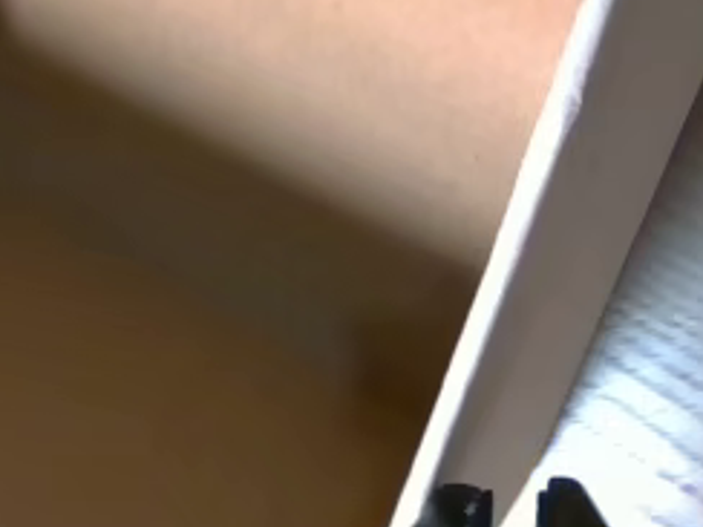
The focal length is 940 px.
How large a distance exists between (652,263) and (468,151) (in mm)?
44

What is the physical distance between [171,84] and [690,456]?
0.14 metres

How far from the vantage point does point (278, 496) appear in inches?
7.78

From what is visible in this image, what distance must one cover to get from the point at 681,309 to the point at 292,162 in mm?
91

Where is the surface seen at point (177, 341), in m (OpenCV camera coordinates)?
(-0.039, 0.018, 0.229)

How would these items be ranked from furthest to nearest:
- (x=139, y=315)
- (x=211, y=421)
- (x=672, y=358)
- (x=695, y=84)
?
(x=139, y=315)
(x=211, y=421)
(x=672, y=358)
(x=695, y=84)

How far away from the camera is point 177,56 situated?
219 mm

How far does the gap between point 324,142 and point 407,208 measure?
24 mm

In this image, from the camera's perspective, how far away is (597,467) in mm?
201

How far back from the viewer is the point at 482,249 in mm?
196

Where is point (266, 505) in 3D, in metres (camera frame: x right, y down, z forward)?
(-0.016, 0.048, 0.196)

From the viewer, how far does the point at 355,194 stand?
0.21 meters

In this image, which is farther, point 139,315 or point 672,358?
point 139,315

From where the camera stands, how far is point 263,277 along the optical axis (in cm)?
22.9

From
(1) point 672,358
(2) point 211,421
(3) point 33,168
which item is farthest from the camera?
(3) point 33,168

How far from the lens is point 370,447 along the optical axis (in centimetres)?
21.3

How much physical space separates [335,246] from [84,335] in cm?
6.0

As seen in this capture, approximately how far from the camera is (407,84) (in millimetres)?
191

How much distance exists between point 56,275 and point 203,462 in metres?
0.07

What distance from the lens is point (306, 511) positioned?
0.644ft

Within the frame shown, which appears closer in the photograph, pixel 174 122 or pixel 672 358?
pixel 672 358

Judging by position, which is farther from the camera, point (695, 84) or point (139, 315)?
point (139, 315)

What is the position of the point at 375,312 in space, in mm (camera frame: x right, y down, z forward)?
(6, 11, 216)
